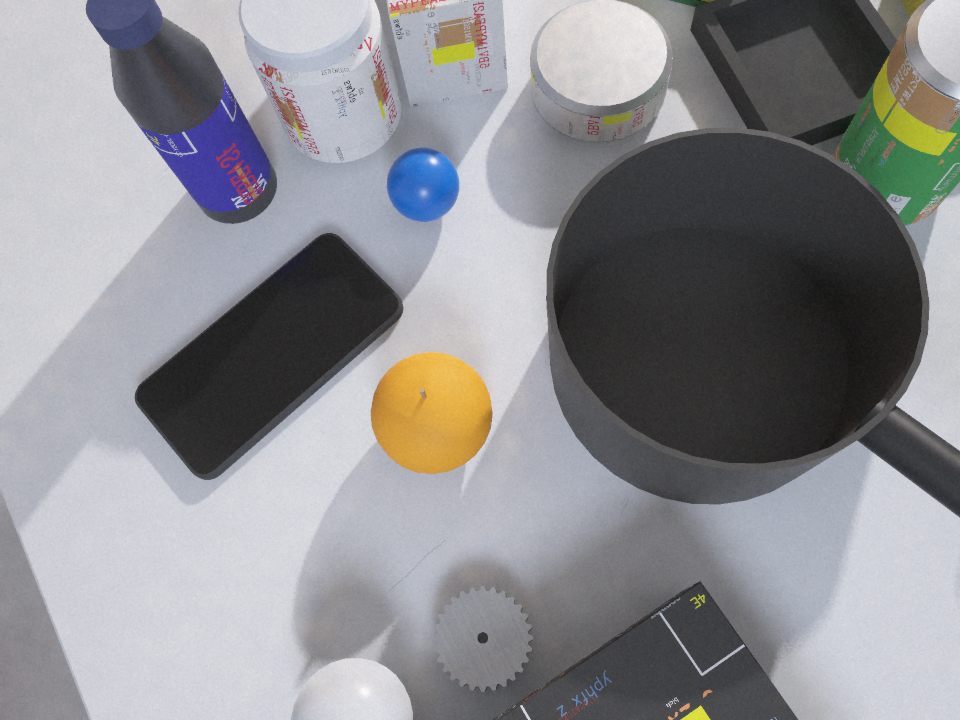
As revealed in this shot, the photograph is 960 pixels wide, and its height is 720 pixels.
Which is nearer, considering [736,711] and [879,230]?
[736,711]

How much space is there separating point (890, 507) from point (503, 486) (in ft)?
0.66

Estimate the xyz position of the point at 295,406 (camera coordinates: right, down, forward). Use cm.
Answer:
(-10.3, 2.6, 47.7)

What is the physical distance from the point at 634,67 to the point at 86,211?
0.35 meters

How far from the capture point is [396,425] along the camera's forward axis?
419mm

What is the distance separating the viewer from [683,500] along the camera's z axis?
0.45 meters

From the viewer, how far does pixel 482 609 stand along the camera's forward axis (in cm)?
42.4

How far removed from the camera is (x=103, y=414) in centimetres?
48.9

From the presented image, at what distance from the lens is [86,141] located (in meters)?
0.55

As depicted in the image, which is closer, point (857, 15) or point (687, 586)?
point (687, 586)

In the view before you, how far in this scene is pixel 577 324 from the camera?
0.48 meters

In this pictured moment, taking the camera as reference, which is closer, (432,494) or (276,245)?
(432,494)

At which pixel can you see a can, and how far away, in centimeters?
(600,70), 50.3 centimeters

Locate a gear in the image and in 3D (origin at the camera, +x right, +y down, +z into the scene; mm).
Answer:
[467, 644], at (-6, 140, 419)

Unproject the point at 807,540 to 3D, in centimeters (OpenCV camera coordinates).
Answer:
(16.9, 9.3, 43.8)

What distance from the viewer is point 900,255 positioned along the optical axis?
0.40 metres

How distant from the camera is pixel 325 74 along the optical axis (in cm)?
45.6

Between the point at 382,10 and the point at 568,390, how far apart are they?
31.8 cm
